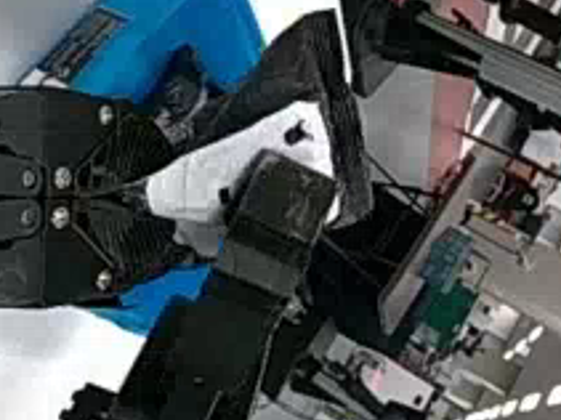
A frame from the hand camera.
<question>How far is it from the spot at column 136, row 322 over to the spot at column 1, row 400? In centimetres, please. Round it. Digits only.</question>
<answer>14</answer>
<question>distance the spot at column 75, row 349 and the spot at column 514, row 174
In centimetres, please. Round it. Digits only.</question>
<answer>788</answer>
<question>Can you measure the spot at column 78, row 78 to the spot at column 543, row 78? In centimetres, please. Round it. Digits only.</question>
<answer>169</answer>
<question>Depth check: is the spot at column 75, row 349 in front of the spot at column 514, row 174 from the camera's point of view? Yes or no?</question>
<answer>yes</answer>
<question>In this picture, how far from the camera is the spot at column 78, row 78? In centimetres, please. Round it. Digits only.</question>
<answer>35</answer>
